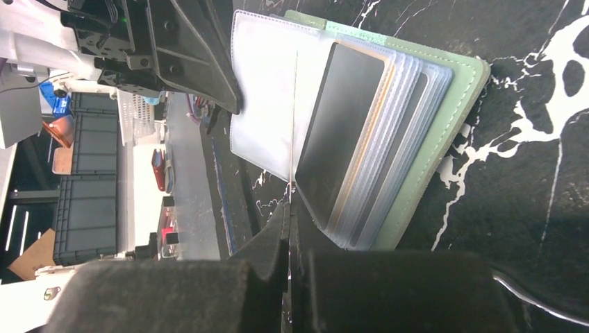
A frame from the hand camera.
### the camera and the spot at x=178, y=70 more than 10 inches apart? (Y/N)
N

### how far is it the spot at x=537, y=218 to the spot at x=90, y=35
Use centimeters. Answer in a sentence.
The direct distance between the spot at x=537, y=218 and the spot at x=90, y=35 works out to 36.8 centimeters.

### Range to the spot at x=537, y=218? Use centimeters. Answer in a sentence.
The spot at x=537, y=218 lies at roughly 9.4 centimeters from the camera.

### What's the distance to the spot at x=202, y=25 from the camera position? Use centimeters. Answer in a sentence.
Along the camera's viewing axis, the spot at x=202, y=25 is 18.5 centimeters out.

